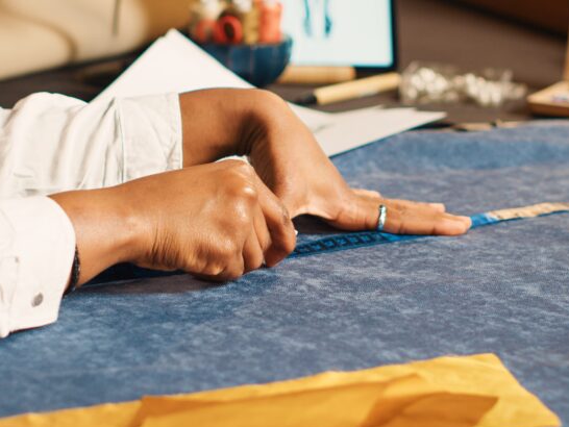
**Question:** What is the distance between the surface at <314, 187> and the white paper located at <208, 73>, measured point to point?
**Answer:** ~38.1 cm

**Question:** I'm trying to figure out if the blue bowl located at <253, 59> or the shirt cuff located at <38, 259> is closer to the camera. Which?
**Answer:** The shirt cuff is closer to the camera.

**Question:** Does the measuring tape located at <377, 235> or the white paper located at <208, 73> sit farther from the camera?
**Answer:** The white paper is further.

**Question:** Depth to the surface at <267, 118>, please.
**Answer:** That's 134.7 cm.

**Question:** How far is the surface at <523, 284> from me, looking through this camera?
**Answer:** 127.3 cm.

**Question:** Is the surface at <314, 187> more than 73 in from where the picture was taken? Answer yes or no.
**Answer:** No

